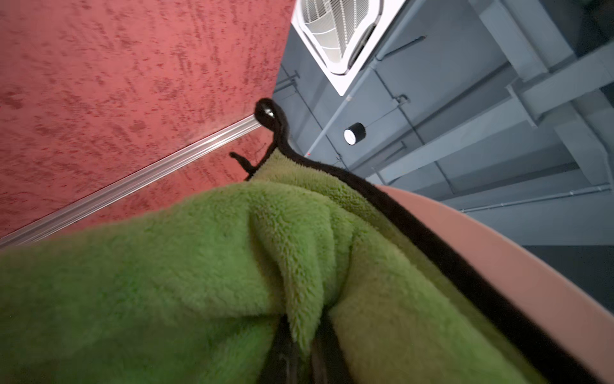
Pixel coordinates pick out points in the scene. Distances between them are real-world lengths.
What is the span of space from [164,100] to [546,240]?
95.47 inches

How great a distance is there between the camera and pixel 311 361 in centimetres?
6.8

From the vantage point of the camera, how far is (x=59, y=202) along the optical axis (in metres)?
0.522

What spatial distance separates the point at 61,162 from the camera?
16.80 inches

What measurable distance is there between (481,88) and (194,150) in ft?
7.614

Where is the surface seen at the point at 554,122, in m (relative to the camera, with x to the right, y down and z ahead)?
(1.480, -0.378, 1.269)

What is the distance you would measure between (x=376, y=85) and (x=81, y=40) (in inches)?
109.85

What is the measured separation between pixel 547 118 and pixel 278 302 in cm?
194.5

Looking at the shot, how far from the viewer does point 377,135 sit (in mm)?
2963

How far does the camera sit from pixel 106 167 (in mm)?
520

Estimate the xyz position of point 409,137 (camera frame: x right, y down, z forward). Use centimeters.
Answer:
(127.0, -60.7, 261.0)

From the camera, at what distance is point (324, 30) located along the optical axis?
6.003ft

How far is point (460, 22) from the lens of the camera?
5.717 feet

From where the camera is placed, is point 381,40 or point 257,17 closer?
point 257,17

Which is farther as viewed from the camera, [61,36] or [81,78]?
[81,78]

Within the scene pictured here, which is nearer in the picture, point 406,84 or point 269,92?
point 269,92

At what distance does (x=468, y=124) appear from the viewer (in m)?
1.599
